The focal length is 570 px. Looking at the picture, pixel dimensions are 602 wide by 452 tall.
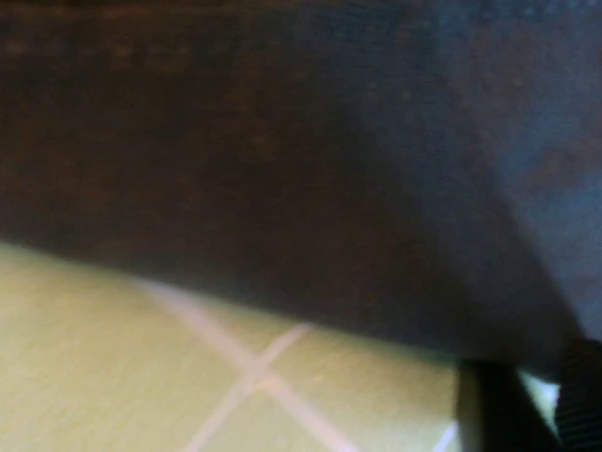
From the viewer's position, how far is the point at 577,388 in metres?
0.096

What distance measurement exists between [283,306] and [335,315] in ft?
0.034

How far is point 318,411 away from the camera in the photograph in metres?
0.102

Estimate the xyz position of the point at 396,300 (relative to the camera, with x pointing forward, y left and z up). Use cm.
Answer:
(10.4, -1.8, -1.4)

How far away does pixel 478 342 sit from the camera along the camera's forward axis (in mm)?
109

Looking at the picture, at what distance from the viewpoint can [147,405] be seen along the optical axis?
9.0cm

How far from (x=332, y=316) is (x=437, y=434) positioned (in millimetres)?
39

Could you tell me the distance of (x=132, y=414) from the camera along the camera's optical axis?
89mm

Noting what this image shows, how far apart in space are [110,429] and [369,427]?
47mm

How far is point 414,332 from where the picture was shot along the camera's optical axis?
106mm

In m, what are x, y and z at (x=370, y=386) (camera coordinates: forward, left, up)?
(0.104, -0.013, -0.030)

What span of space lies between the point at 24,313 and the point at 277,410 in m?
0.044

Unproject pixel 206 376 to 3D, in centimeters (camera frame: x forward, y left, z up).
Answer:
(9.1, 1.5, -2.4)

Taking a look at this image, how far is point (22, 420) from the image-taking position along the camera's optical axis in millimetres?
84

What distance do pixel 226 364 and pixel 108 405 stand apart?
0.018 metres

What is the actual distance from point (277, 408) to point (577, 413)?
52mm

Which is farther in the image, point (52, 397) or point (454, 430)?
point (454, 430)

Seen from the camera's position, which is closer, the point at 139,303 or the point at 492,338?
the point at 139,303

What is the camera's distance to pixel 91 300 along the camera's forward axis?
0.080m

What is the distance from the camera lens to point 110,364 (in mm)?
85

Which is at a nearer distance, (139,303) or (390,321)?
(139,303)
